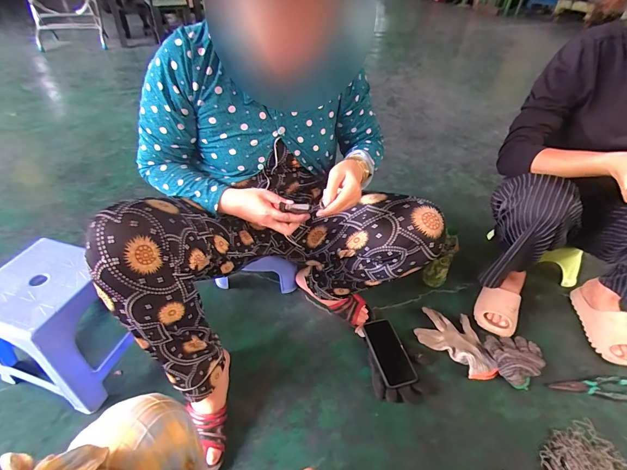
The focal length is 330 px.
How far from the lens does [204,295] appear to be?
0.96 meters

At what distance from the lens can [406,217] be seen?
65.5 cm

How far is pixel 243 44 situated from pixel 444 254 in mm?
718

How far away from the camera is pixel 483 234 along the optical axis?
4.037 ft

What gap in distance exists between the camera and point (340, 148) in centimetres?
81.5

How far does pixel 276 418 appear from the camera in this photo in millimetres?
741

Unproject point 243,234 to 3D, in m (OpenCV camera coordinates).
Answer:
(-0.156, -0.001, 0.744)

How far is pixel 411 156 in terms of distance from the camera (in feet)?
5.63

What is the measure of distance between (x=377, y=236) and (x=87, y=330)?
759 millimetres

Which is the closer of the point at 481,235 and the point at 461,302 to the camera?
the point at 461,302

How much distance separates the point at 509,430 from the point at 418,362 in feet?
0.74

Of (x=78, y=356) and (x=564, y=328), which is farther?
(x=564, y=328)

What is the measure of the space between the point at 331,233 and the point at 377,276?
0.14m

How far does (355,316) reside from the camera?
0.91 meters

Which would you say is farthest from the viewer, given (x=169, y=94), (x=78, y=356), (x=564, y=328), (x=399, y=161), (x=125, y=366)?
(x=399, y=161)

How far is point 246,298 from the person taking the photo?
970 mm

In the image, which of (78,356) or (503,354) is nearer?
(78,356)

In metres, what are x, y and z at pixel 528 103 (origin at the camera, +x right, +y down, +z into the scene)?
(0.487, -0.299, 0.756)

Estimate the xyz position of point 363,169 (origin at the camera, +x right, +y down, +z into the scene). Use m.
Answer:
(0.101, -0.132, 0.674)

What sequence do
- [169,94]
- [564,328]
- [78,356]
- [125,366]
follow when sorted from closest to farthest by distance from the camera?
[169,94], [78,356], [125,366], [564,328]

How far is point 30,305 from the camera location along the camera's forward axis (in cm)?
62.4

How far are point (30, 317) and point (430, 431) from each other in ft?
2.73

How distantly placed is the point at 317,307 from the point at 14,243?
1.01 meters
